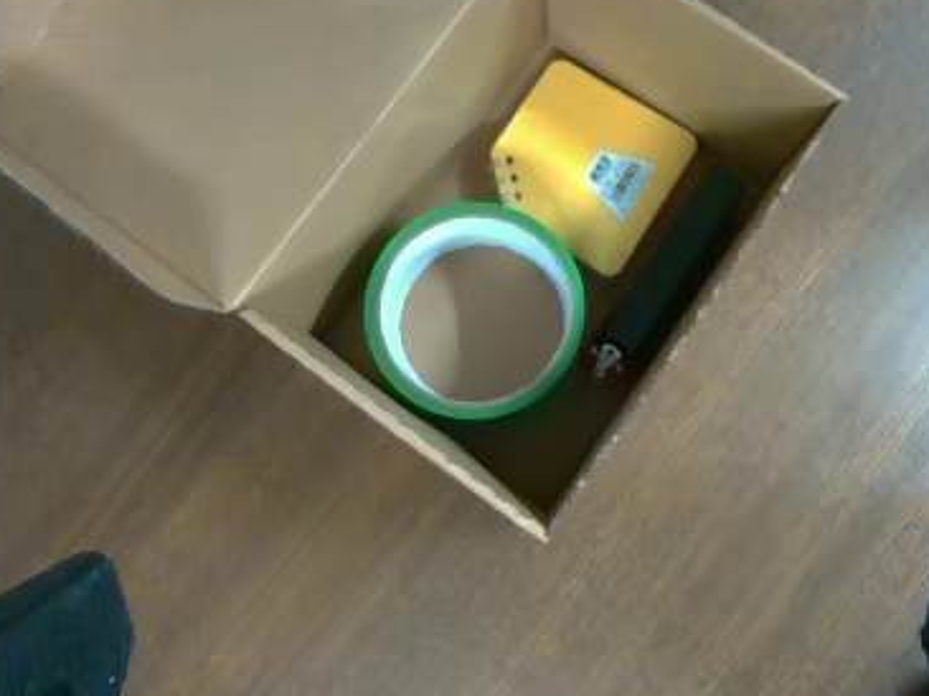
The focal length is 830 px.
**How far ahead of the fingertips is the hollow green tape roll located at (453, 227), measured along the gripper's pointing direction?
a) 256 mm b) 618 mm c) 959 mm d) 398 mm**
a)

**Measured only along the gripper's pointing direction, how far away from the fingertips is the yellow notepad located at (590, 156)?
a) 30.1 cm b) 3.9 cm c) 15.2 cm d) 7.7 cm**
a)

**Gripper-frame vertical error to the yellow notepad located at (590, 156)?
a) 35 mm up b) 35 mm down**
b)

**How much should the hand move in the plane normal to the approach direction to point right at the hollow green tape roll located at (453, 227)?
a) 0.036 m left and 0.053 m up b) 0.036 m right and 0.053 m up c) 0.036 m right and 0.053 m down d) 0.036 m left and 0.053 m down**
d)

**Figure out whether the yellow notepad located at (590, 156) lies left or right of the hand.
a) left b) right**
b)

